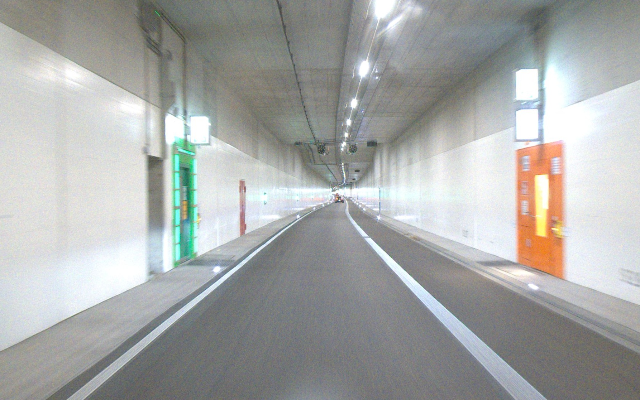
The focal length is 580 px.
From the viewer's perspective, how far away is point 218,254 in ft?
49.3

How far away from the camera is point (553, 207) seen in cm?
1111

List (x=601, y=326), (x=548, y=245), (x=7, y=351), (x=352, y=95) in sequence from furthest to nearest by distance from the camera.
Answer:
1. (x=352, y=95)
2. (x=548, y=245)
3. (x=601, y=326)
4. (x=7, y=351)

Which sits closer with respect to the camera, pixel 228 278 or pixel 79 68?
pixel 79 68

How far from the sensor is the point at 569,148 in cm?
1032

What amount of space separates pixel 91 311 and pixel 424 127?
19.8m

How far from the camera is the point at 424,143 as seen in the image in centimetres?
2542

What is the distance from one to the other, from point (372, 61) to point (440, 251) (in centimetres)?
565

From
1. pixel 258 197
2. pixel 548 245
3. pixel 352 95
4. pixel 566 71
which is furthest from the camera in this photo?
pixel 258 197

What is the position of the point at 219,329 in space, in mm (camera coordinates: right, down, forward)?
(-1164, 1430, 6722)

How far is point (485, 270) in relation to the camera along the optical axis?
1223cm

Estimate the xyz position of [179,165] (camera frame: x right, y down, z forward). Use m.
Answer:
(-2.98, -0.69, 12.34)

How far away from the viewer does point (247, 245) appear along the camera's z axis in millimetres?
18140

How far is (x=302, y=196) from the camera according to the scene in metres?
60.6

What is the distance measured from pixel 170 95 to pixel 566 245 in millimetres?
7855

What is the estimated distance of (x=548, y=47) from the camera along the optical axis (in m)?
11.3

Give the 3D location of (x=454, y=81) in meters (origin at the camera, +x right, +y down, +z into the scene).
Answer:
(4.30, -3.60, 18.35)

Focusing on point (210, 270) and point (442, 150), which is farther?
point (442, 150)

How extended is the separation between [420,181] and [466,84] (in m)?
9.44

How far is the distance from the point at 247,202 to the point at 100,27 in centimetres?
1530

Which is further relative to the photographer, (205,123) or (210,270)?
(205,123)

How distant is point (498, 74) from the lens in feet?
47.6

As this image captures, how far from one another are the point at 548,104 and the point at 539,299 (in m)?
4.28
